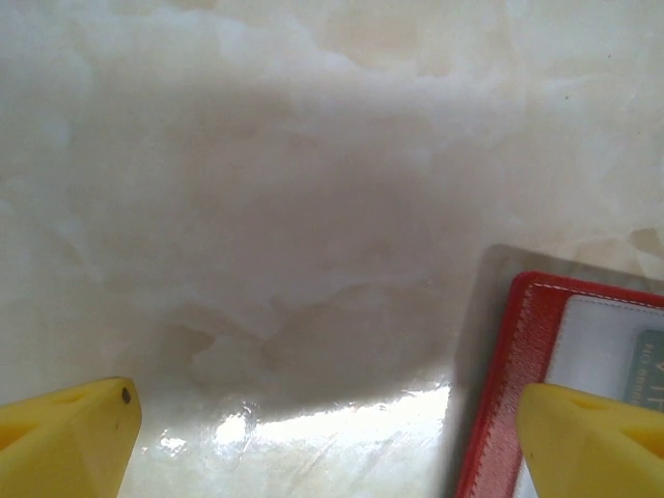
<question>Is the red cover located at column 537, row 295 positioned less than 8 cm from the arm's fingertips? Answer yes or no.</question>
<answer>Yes</answer>
